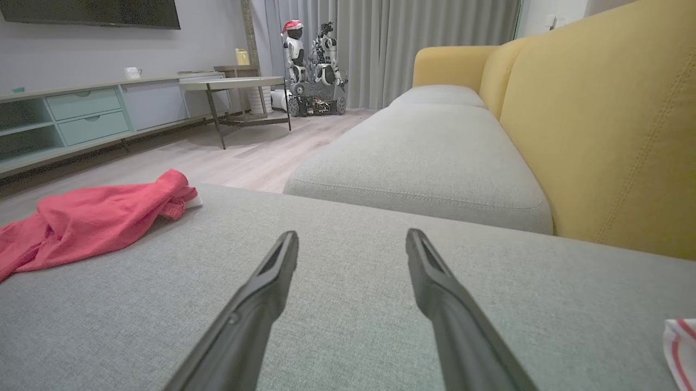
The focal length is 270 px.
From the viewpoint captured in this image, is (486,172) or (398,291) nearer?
(398,291)

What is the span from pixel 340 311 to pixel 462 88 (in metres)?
2.40

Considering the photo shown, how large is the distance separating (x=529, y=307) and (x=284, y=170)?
5.018 feet

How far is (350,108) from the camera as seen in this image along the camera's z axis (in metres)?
3.66

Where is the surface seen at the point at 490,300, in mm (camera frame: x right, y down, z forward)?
(116, 68, 217)

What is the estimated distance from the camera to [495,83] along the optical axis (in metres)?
1.48

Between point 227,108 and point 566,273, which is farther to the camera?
point 227,108

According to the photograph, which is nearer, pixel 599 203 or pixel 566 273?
pixel 566 273

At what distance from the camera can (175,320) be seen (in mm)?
210

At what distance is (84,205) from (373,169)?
46.6cm

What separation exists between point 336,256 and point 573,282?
0.724 feet

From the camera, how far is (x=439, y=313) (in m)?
0.08

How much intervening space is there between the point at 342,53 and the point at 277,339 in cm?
390.2

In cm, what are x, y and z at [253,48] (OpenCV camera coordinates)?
(-108.4, -194.8, 303.5)

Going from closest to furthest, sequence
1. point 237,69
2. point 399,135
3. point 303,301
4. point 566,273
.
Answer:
1. point 303,301
2. point 566,273
3. point 399,135
4. point 237,69

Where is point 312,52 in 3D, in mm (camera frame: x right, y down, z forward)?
(-435, -2004, 3230)

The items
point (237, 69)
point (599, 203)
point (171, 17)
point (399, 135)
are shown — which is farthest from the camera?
point (237, 69)

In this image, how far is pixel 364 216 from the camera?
365 mm

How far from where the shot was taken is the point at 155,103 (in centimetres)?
201.8

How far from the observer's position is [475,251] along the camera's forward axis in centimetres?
28.2

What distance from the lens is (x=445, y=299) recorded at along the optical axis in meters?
0.07

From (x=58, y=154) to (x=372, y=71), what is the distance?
3160 mm

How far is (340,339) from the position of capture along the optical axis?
0.624ft
